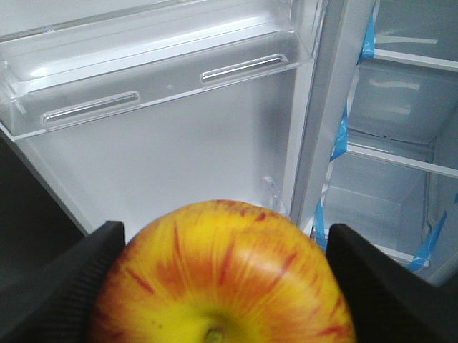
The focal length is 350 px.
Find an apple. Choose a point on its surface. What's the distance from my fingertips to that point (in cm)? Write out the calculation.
Where the fingertips would meet: pixel (229, 246), depth ≈ 12.0 cm
Apple: pixel (220, 271), depth ≈ 8.5 cm
Forward = object depth − fingertip depth = 8.5 − 12.0 = -3.5 cm
Right of the fingertips ≈ -0.2 cm
Down from the fingertips ≈ -0.3 cm
Total distance = √(forward² + right² + down²) = √((-3.5)² + (-0.2)² + (-0.3)²) = 3.5 cm
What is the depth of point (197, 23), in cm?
33.1
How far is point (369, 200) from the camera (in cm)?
121.8
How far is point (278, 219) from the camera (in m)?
0.100
